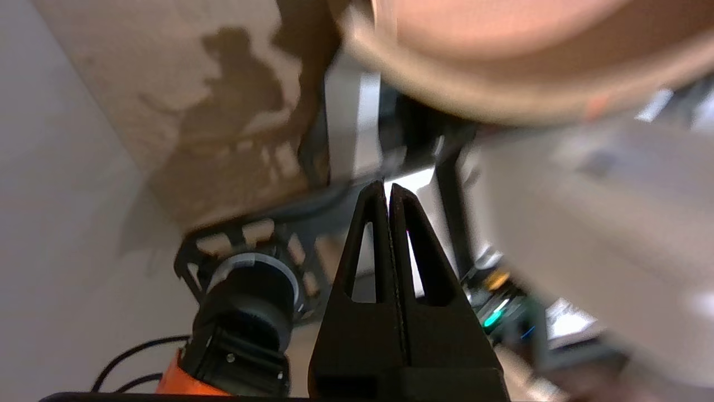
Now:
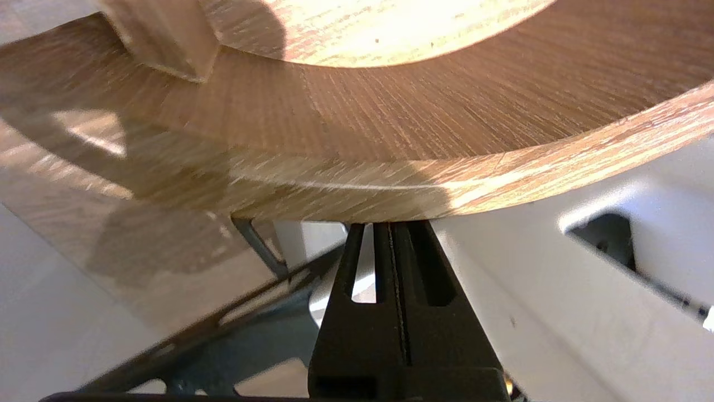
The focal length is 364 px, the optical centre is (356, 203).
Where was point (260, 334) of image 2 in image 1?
[342, 204]
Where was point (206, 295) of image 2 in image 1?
hidden
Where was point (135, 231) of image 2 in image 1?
[201, 164]
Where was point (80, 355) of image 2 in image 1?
[140, 256]
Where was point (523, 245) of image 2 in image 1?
[525, 163]
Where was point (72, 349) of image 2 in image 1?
[135, 249]
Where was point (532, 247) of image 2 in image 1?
[530, 164]
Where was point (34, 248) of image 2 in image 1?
[121, 160]
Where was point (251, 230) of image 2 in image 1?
[310, 170]
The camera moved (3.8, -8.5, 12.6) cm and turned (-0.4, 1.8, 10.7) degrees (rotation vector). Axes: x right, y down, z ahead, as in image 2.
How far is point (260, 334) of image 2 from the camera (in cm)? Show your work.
Match in image 1: (342, 204)
Lens distortion: small
Corrected for the turn = (342, 204) rotated by (0.4, -1.8, -10.7) degrees = (331, 205)
Shift in y = 205 − 334 = -129 px
Pixels from centre = 205 − 203 = 2 px
Depth = (focal length × move down − pixels from centre × move ahead) ÷ shift = (364 × (-8.5) − 2 × 12.6) ÷ (-129) = (-3094 − 25.2) ÷ (-129) = -3119.2 ÷ (-129) = 24.2 cm
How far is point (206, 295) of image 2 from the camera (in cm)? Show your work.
Match in image 1: hidden, so can't triangulate
Estimated depth ≈ 87.9 cm
